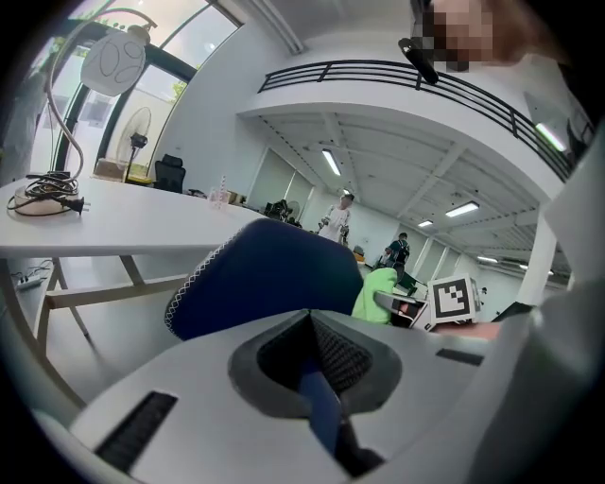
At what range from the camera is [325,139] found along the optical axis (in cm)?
278.6

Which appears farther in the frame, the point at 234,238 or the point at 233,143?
the point at 233,143

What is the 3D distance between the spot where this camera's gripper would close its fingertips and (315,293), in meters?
0.178

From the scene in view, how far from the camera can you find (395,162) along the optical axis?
2.234 meters

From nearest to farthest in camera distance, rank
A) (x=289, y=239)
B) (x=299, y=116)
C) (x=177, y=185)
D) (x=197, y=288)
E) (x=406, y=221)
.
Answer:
(x=197, y=288)
(x=289, y=239)
(x=177, y=185)
(x=299, y=116)
(x=406, y=221)

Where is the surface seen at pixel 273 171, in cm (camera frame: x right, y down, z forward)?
(-92.0, -205.8, 393.6)

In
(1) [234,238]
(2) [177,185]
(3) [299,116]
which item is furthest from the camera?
(3) [299,116]

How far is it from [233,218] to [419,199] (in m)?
4.645

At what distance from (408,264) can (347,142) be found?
468.2 centimetres

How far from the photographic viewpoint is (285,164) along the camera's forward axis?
4.178 m

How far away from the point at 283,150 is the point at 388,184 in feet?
10.516

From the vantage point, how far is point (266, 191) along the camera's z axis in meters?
4.027

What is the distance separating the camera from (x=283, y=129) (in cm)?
297.3

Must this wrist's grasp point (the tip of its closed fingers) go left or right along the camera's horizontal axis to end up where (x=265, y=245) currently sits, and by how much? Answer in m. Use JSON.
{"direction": "left", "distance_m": 0.081}

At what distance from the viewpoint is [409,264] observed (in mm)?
4616

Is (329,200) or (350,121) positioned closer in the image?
(350,121)

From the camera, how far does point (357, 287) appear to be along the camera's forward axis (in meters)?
0.333

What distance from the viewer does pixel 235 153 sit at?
2743 mm

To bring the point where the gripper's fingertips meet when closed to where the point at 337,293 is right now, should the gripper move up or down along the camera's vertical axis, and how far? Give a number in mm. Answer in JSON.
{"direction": "down", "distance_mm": 64}

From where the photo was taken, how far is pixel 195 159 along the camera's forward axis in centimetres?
211.3

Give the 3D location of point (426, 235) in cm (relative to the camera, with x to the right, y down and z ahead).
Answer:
(454.1, -18.7, 436.4)

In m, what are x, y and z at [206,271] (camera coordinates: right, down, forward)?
(-0.155, 0.049, 0.197)

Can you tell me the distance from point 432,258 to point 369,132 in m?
4.980

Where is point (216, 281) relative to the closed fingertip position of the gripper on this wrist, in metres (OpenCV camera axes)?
(-0.149, 0.011, 0.092)

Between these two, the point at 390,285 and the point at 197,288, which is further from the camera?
the point at 390,285

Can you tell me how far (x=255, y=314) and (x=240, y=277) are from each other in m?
0.068

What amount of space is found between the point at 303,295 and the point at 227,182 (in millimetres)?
3502
